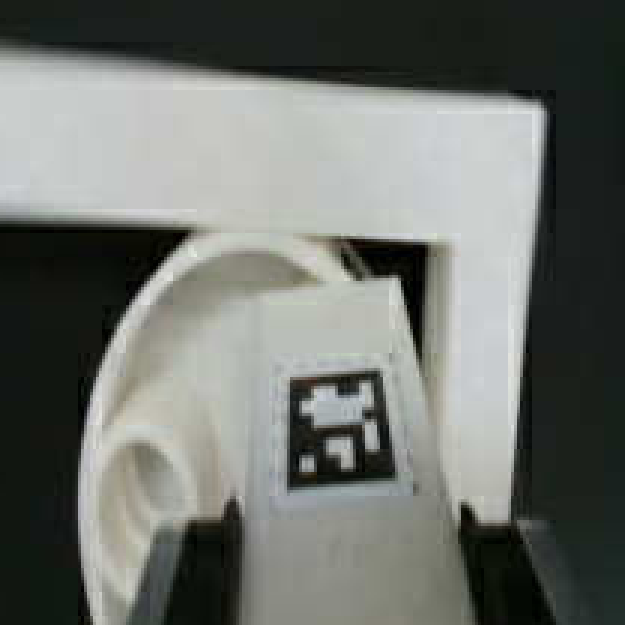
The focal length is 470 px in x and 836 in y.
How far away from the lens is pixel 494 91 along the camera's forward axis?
14.2cm

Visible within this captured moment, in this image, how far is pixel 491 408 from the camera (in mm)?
128

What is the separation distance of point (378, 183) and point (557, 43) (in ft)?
0.215

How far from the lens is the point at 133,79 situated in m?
0.116

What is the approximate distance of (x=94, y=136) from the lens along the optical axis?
11.9 centimetres

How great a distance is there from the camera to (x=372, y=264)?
0.151 m

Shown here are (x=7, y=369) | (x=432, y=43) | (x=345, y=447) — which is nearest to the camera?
(x=345, y=447)

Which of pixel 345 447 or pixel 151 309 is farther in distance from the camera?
pixel 151 309

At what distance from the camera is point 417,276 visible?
152 millimetres

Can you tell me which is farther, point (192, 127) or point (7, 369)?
point (7, 369)

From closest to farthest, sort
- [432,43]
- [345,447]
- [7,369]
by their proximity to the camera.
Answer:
[345,447]
[432,43]
[7,369]

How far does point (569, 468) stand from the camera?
163 mm

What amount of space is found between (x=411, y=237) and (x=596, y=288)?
0.073 meters

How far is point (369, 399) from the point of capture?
86mm

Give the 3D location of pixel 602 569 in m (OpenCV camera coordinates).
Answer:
(0.104, 0.052, 0.169)

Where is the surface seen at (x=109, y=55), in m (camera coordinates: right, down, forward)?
(-0.062, -0.044, 0.145)

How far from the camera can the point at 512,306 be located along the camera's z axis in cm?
12.3

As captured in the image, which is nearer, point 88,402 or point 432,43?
point 432,43

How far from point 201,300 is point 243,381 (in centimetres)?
2.0

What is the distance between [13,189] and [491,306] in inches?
4.90

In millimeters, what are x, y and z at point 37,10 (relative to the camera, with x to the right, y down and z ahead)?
(-83, -51, 143)

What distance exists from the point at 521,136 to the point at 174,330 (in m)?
0.103

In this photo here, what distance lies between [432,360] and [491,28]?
59 mm
